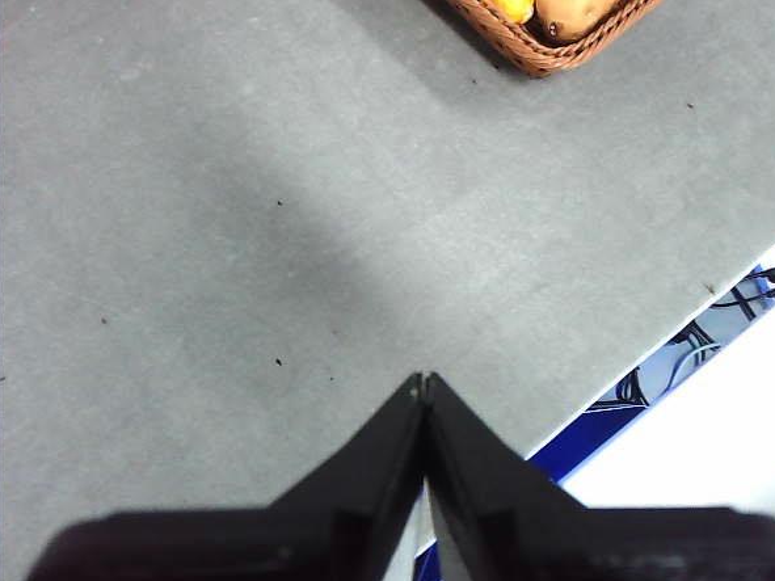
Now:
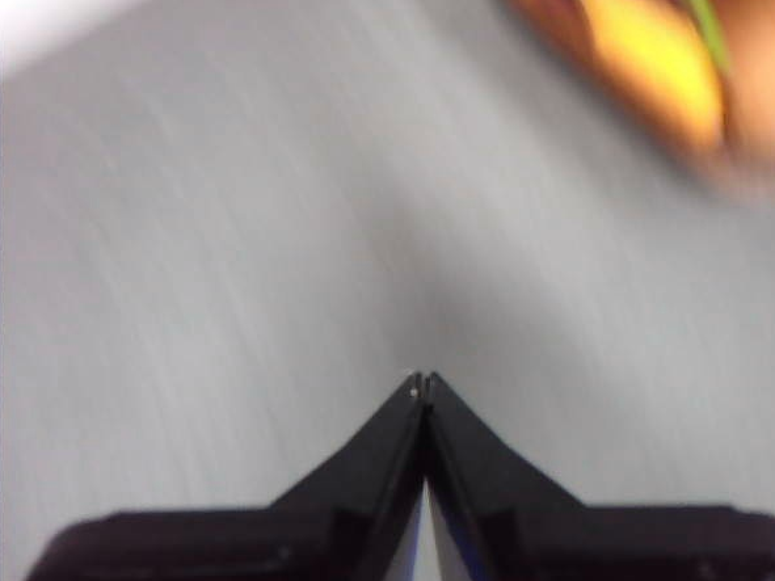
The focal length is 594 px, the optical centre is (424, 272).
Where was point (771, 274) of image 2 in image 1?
[571, 134]
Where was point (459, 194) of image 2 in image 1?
[283, 64]
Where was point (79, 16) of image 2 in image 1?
out of view
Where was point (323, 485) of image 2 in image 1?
on the gripper
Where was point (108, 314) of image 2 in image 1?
out of view
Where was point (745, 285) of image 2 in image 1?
[550, 144]
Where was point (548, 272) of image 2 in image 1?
[376, 139]
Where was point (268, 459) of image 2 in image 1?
[91, 340]
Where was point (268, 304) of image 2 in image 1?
[74, 184]
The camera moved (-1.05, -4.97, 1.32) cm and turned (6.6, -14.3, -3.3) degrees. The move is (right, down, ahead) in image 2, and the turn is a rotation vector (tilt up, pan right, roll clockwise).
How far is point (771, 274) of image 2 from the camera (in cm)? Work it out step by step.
Match in image 1: (571, 134)
Lens distortion: small
Corrected for the turn = (571, 134) rotated by (-6.6, 14.3, 3.3) degrees = (744, 208)
Shift in y = 208 - 274 = -66 px
Pixels from centre = 208 - 272 = -64 px
Depth = (focal length * move down - pixels from centre * move ahead) / shift = (594 * (-4.97) - (-64) * 1.32) / (-66) = (-2952.18 - (-84.48)) / (-66) = -2867.7 / (-66) = 43.4 cm
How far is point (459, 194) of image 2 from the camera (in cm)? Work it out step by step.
Match in image 1: (283, 64)
Lens distortion: small
Corrected for the turn = (283, 64) rotated by (-6.6, 14.3, 3.3) degrees = (445, 139)
Shift in y = 139 - 194 = -55 px
Pixels from centre = 139 - 272 = -133 px
Depth = (focal length * move down - pixels from centre * move ahead) / shift = (594 * (-4.97) - (-133) * 1.32) / (-55) = (-2952.18 - (-175.56)) / (-55) = -2776.62 / (-55) = 50.5 cm
